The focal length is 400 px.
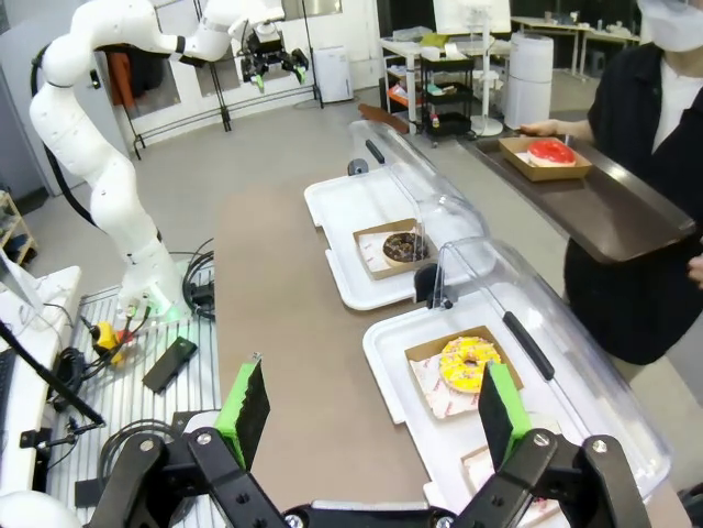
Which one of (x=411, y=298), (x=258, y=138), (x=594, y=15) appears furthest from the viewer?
(x=594, y=15)

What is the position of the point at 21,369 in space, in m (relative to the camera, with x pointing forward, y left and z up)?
(0.772, 0.899, -0.260)

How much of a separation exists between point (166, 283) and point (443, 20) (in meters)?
2.890

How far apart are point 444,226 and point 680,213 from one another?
42.8cm

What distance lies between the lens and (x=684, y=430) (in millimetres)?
1179

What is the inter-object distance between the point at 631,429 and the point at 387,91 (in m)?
3.504

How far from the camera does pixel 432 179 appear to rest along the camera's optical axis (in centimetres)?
73.2

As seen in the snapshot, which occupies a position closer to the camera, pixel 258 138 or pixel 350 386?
pixel 350 386

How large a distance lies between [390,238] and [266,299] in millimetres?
278

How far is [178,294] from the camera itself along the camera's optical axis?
3.170ft

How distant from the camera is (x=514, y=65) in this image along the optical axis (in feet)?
9.353

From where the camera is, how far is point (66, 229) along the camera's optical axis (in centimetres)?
288.9

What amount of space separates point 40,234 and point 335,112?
317.7cm

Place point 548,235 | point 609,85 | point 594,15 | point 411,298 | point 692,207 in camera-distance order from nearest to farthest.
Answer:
1. point 692,207
2. point 609,85
3. point 411,298
4. point 548,235
5. point 594,15

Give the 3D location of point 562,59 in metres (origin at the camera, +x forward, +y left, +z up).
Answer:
(4.605, -2.943, 3.024)

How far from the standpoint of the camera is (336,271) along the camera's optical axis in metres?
0.758

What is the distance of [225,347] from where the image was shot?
68.5 cm

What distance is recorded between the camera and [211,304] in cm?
94.6

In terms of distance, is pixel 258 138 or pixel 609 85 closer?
pixel 609 85

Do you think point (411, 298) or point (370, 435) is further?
point (411, 298)

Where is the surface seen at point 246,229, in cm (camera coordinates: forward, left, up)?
(94.6, 27.0, 10.4)

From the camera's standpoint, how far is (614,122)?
50.4 centimetres

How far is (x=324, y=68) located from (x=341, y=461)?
409.1 cm
